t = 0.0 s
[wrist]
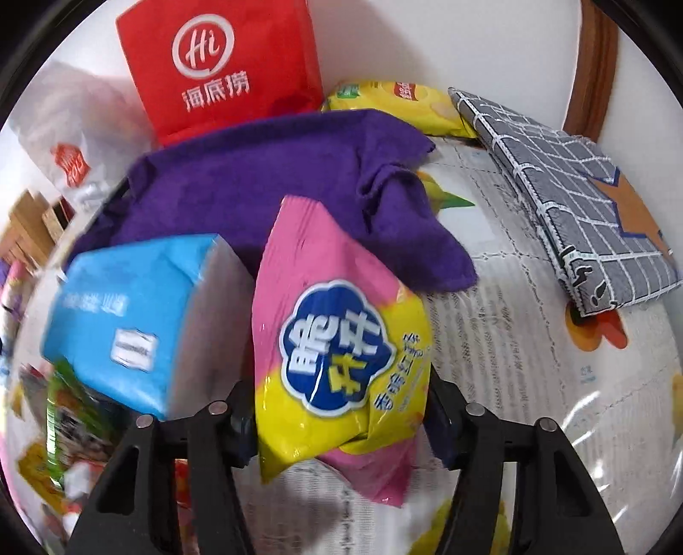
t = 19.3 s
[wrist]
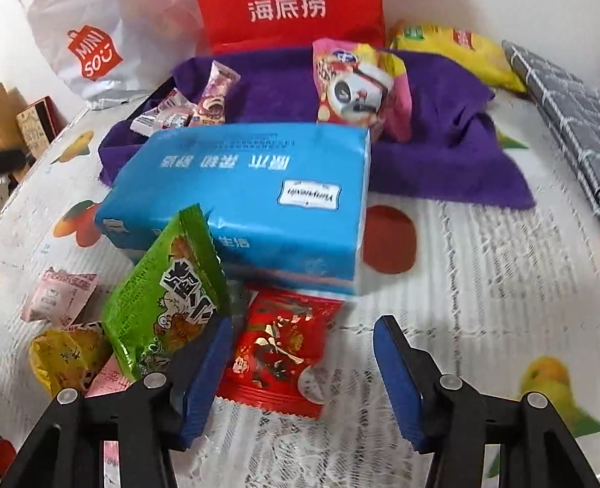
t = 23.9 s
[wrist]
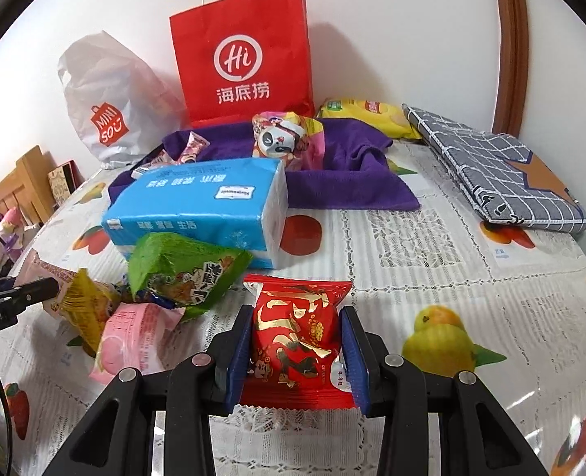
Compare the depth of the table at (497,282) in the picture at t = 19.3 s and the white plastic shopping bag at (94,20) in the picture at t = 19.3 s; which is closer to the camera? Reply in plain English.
Closer: the table
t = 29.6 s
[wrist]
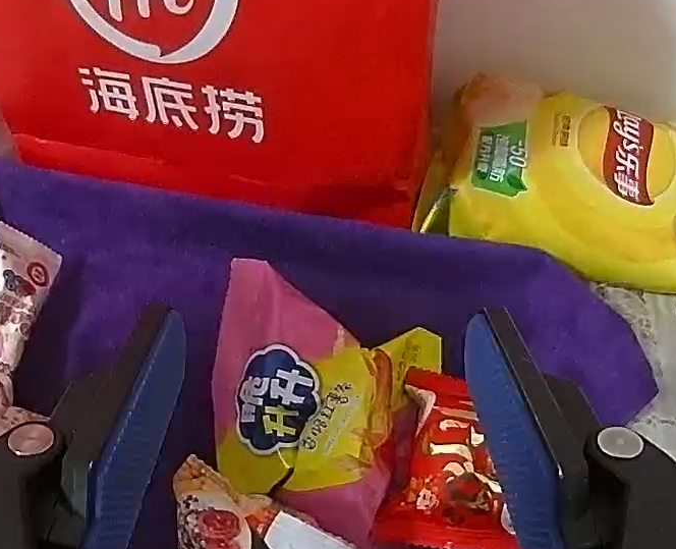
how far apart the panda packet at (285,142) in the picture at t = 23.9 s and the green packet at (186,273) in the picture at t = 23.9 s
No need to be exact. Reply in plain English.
About 16 centimetres.
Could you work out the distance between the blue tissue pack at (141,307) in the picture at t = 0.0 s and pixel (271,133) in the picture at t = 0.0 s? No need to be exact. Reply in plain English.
Close to 25 centimetres.
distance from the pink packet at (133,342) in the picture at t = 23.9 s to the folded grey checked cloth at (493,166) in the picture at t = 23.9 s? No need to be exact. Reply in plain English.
Around 45 centimetres.
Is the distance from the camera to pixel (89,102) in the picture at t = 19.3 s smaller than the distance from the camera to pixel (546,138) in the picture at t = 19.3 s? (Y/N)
N
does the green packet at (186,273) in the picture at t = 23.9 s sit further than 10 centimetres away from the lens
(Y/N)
Y
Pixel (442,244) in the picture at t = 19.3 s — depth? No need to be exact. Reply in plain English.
Roughly 18 centimetres.
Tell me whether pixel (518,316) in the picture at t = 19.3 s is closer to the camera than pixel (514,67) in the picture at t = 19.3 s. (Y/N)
Y
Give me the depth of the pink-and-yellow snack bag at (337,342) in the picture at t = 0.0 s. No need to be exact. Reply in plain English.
7 centimetres, roughly.
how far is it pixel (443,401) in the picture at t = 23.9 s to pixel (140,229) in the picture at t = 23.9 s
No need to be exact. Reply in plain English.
21 centimetres
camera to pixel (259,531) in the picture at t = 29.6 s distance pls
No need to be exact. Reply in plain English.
Depth: 17 centimetres.
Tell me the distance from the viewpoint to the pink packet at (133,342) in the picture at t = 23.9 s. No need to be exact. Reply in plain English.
11 centimetres or so.
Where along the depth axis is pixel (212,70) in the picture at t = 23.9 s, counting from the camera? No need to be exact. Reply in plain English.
Maybe 34 centimetres.
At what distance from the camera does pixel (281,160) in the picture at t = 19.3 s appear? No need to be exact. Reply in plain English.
Depth: 15 centimetres.
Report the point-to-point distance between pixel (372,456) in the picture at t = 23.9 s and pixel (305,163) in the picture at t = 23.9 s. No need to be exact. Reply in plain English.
27 centimetres
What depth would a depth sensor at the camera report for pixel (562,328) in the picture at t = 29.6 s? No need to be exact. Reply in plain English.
26 centimetres.
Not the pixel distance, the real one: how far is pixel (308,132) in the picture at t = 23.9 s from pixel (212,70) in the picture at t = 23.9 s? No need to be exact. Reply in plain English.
Estimated: 21 centimetres.
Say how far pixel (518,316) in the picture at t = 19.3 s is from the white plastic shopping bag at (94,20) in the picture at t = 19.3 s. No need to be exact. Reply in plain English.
It comes to 52 centimetres.
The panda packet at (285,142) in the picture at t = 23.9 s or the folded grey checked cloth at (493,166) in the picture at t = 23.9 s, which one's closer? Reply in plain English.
Should be the panda packet.
